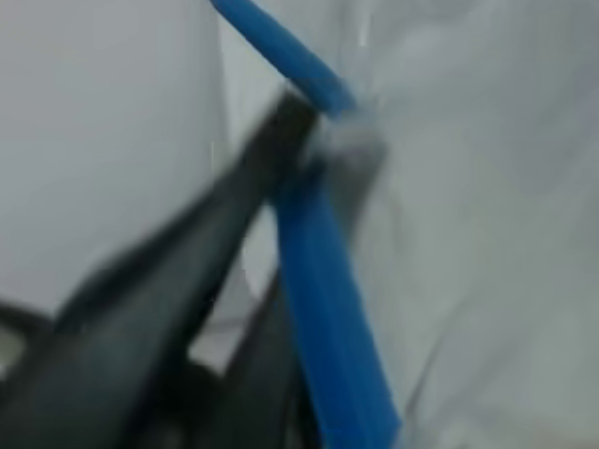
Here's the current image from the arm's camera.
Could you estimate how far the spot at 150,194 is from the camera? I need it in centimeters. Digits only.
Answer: 81.0
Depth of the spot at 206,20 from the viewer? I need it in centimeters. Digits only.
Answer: 78.0
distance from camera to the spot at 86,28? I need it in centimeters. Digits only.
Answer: 75.2
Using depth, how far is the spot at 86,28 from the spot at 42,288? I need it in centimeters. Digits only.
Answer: 17.5
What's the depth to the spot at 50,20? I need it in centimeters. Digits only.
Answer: 74.2
